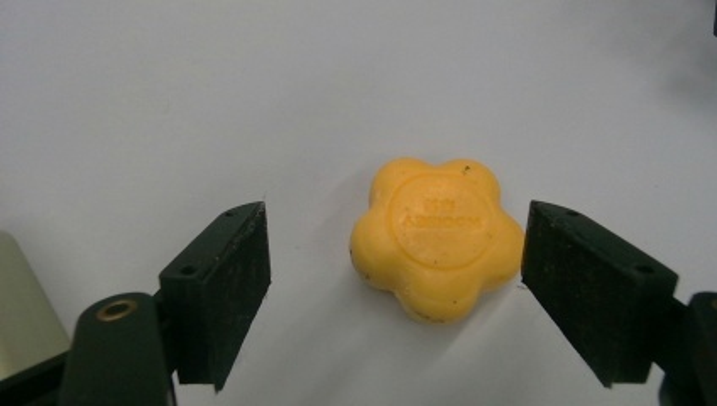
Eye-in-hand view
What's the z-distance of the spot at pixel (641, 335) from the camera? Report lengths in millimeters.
approximately 67 millimeters
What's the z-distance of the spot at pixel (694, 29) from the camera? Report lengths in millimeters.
approximately 220 millimeters
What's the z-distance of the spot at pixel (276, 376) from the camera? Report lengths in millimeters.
approximately 141 millimeters
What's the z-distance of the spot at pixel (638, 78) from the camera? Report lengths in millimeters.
approximately 203 millimeters
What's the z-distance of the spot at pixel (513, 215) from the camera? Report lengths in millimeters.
approximately 169 millimeters
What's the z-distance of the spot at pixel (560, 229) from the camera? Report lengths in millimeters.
approximately 84 millimeters
